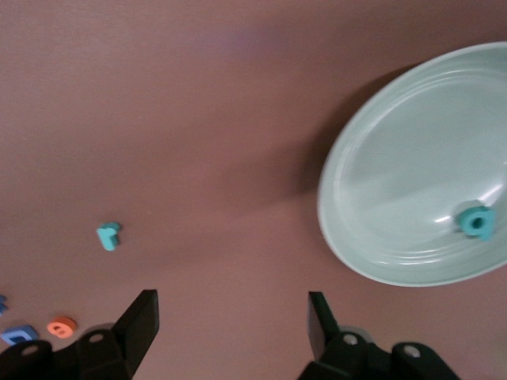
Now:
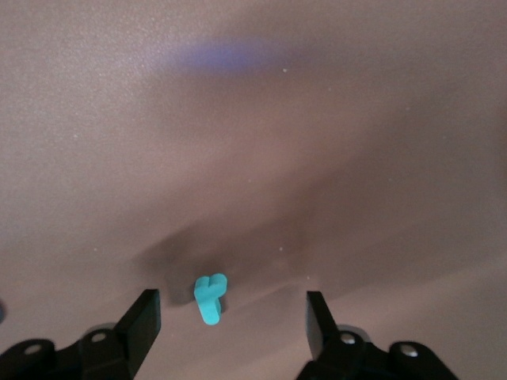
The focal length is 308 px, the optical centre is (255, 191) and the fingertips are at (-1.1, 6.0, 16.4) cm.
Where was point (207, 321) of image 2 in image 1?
[106, 248]
